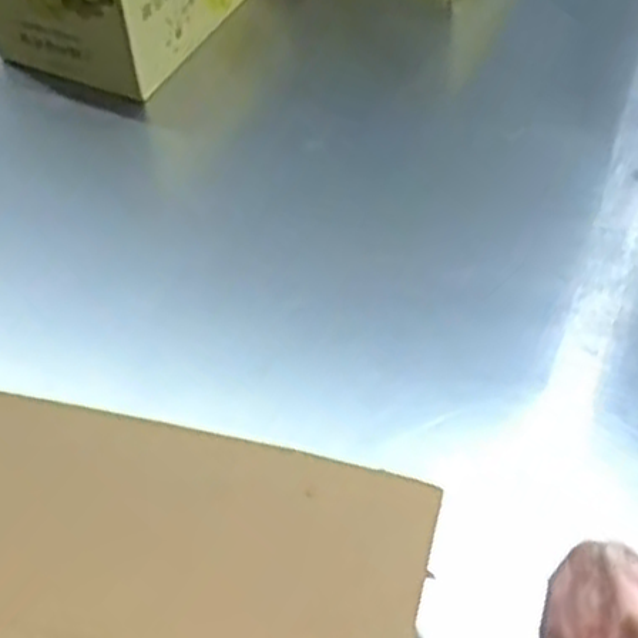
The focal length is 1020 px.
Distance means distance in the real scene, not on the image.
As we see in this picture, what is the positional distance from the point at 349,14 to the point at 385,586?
0.592 metres

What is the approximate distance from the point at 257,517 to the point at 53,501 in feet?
0.285

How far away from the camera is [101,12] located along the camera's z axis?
71.5 cm

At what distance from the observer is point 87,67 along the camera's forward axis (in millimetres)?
777

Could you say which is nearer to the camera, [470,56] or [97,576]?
[97,576]

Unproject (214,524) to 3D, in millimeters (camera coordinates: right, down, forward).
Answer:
(-43, 85, 437)

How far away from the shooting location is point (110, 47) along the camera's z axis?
29.17 inches

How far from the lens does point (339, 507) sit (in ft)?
1.449

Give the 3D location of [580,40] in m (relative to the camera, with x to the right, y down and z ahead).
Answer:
(0.228, -0.243, 0.869)

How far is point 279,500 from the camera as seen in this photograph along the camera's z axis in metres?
0.444

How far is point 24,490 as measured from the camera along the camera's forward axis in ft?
1.472

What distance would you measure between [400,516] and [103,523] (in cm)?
12.5

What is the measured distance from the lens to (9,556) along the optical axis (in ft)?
1.436

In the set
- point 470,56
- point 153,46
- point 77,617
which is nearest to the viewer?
point 77,617

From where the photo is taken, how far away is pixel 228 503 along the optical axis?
0.443 meters

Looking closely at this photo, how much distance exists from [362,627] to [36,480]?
0.153 meters

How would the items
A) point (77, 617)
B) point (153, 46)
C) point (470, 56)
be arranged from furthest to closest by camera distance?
1. point (470, 56)
2. point (153, 46)
3. point (77, 617)

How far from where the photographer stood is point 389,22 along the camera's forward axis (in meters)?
0.866

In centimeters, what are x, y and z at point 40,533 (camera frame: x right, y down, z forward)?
(-11.6, 8.9, 44.1)

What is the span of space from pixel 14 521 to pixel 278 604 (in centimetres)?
11.8

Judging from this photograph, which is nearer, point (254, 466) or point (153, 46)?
point (254, 466)

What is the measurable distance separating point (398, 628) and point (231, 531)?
7.9cm

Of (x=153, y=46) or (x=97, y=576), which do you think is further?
(x=153, y=46)
